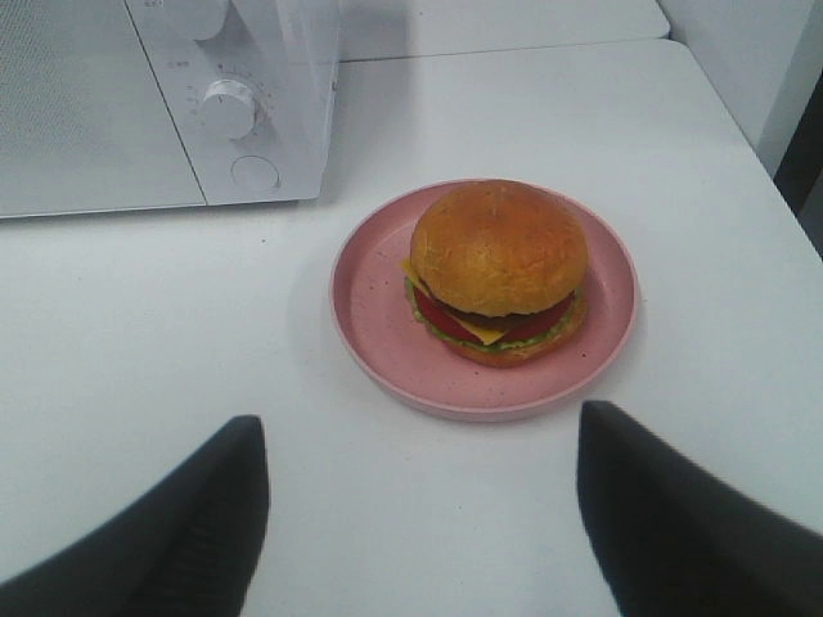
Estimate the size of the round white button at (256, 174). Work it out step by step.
Real size ≈ 3.5 cm
Edge pixels: (232, 174), (278, 174)
Size in the image = 278 - 232 = 46 px
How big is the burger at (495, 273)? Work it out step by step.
Real size ≈ 11.2 cm
Edge pixels: (495, 180), (495, 366)
Size in the image = 366 - 180 = 186 px
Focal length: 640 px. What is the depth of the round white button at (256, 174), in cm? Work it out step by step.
Depth = focal length * real size / size in the image = 640 * 3.5 / 46 = 48.7 cm
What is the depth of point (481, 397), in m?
0.393
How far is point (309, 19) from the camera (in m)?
0.506
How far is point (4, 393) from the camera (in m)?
0.435
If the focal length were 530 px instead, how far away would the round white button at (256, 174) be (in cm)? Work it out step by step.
Depth = focal length * real size / size in the image = 530 * 3.5 / 46 = 40.3 cm
